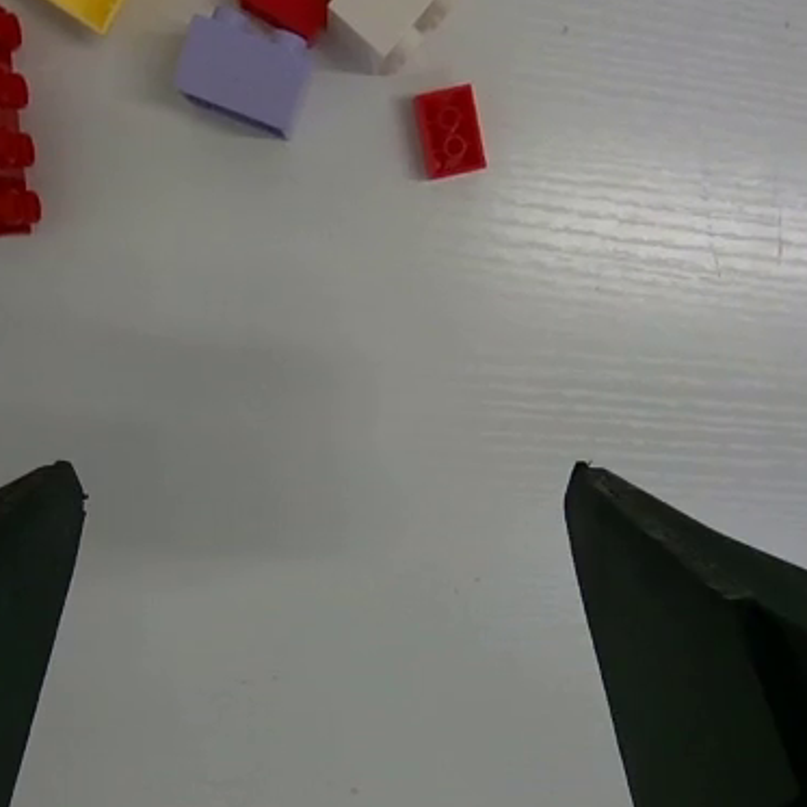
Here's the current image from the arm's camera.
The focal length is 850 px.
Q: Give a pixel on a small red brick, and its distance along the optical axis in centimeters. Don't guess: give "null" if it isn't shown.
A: (453,133), 24cm
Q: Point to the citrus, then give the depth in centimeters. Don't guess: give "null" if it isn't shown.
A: null
